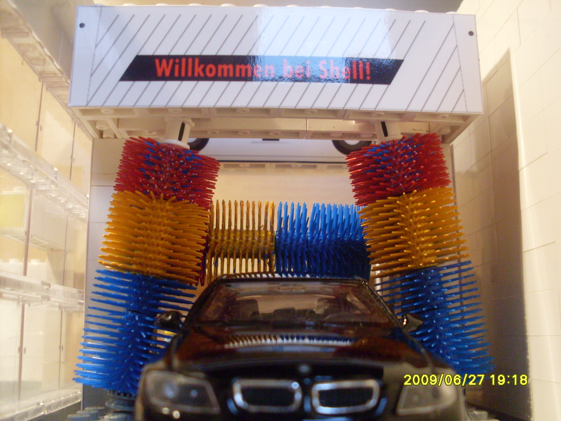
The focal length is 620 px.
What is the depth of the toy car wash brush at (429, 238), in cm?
15.1
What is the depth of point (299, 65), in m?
0.144
